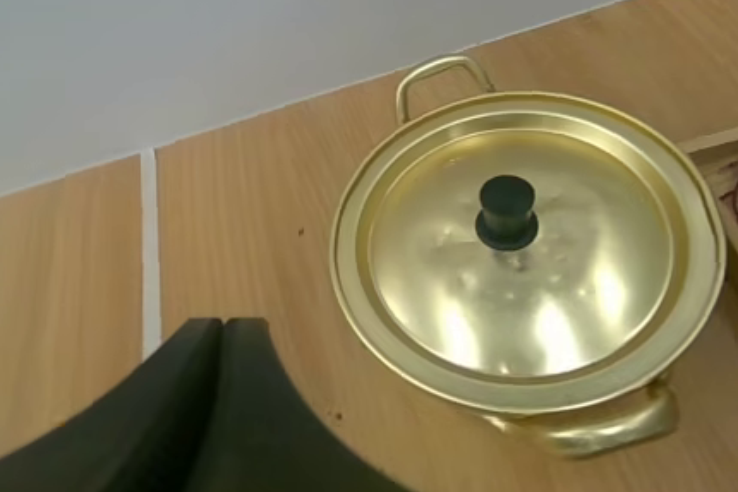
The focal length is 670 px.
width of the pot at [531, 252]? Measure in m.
0.167 m
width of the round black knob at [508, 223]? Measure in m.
0.021 m
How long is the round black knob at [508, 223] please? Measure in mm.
33 mm
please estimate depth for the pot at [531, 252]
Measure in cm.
29.3 cm
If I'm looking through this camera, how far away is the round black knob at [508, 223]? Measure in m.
0.285 m
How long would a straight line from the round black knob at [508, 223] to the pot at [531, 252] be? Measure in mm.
20 mm
